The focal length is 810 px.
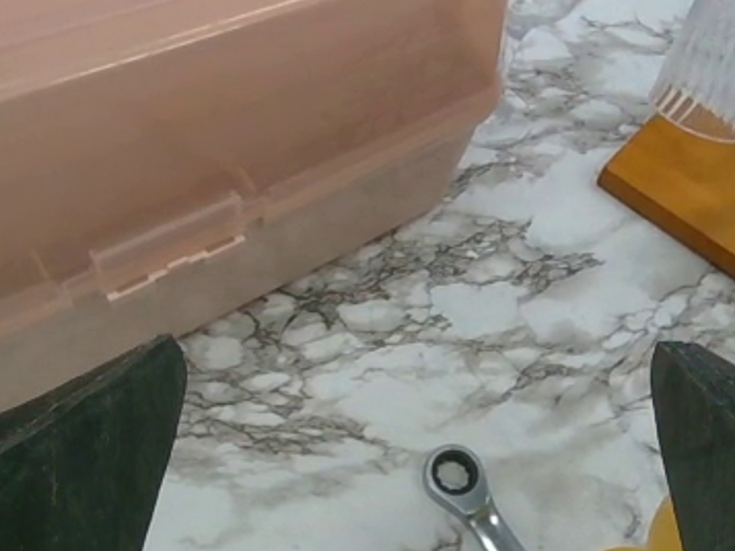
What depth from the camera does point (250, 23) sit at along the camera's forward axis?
32.7cm

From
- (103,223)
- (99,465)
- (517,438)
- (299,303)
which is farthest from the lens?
(299,303)

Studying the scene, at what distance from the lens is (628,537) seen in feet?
1.43

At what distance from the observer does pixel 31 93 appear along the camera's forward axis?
0.967 feet

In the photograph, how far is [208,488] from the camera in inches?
16.94

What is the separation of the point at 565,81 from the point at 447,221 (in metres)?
0.18

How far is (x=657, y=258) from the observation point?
21.50 inches

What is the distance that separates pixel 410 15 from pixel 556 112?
27.6 centimetres

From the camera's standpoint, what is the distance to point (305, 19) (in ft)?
1.12

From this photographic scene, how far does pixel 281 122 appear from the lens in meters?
0.37

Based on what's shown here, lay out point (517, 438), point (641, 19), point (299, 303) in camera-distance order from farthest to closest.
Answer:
point (641, 19) → point (299, 303) → point (517, 438)

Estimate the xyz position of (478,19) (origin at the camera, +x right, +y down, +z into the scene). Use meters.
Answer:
(0.057, -0.130, 0.402)

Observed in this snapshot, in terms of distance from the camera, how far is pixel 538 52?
0.65 metres

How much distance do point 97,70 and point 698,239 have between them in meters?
0.41

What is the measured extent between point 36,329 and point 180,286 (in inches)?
2.81

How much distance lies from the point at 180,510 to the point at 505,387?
19.3 cm

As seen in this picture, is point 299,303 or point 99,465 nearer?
point 99,465

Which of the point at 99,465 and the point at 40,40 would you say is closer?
the point at 99,465

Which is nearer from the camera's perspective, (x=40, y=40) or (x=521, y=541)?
(x=40, y=40)

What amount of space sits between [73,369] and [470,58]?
25.9 centimetres

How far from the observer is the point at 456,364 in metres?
0.48

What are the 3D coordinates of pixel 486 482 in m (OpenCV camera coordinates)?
(0.066, 0.113, 0.438)

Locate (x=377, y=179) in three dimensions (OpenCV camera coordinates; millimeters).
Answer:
(7, -53, 450)
